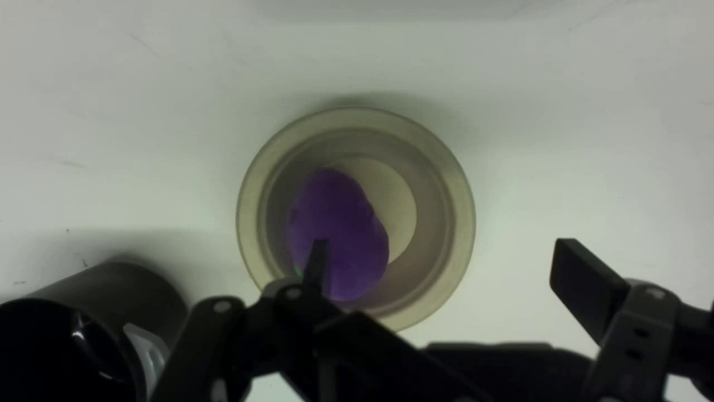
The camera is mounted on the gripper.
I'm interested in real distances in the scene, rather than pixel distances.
| Distance (the spot at pixel 454,359, the spot at pixel 285,295) | 1.9 in |
| the spot at pixel 447,239 camera range | 11.8 in |
| the spot at pixel 454,359 depth from viewpoint | 3.6 in |
| 3D dist the spot at pixel 381,61 to the spot at pixel 127,115 | 7.4 in |
| more distant of the spot at pixel 381,61 / the spot at pixel 285,295 | The spot at pixel 381,61 |
| the spot at pixel 127,115 behind the spot at pixel 445,364 (depth) | 8.3 in |
